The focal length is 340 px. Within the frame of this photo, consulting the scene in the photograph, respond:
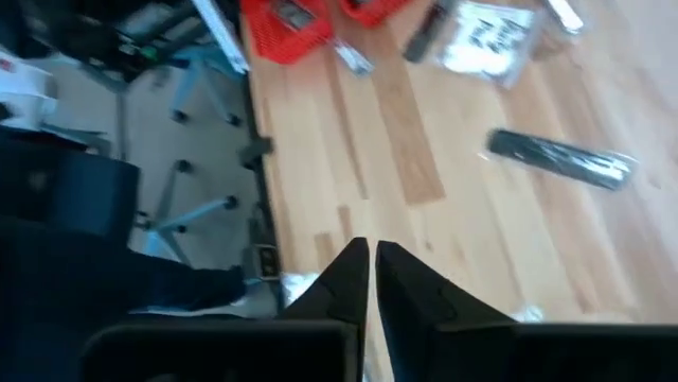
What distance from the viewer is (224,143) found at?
5.396ft

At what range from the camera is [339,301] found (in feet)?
0.21

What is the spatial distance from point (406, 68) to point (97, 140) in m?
1.36

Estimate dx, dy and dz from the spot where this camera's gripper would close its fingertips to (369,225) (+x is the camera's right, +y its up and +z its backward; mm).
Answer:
(27, -22, -316)

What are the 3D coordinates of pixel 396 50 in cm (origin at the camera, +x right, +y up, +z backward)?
(7.6, 18.6, -44.8)

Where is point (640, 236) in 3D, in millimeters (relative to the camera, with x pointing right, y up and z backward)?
(277, -40, -313)

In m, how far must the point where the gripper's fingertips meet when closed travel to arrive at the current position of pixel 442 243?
0.30

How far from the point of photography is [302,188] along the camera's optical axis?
1.552 ft

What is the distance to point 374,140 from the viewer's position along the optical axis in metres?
0.44

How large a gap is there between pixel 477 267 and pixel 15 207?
1530mm

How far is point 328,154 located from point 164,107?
175.5 centimetres

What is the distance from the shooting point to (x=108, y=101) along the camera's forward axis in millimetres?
2133

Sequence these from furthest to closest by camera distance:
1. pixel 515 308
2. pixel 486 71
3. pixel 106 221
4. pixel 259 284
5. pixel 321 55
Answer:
pixel 106 221, pixel 321 55, pixel 259 284, pixel 486 71, pixel 515 308

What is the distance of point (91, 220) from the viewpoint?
3.766ft

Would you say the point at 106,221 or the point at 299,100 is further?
the point at 106,221

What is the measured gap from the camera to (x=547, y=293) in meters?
0.34

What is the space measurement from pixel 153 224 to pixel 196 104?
0.64m

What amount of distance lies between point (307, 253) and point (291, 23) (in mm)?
339

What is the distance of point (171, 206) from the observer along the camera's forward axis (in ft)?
5.62

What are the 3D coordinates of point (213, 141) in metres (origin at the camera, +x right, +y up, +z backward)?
(-0.613, 0.248, -1.675)

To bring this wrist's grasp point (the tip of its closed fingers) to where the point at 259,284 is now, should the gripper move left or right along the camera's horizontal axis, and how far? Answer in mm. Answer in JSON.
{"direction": "left", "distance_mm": 109}

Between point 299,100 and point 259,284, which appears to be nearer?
point 259,284

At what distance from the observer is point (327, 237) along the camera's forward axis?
1.460 feet

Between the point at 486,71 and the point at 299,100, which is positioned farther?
the point at 299,100

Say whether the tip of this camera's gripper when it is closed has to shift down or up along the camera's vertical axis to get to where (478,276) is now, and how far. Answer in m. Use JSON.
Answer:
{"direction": "down", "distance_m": 0.071}

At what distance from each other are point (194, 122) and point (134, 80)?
1.15m

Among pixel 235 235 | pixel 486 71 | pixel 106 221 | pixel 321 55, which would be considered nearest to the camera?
pixel 486 71
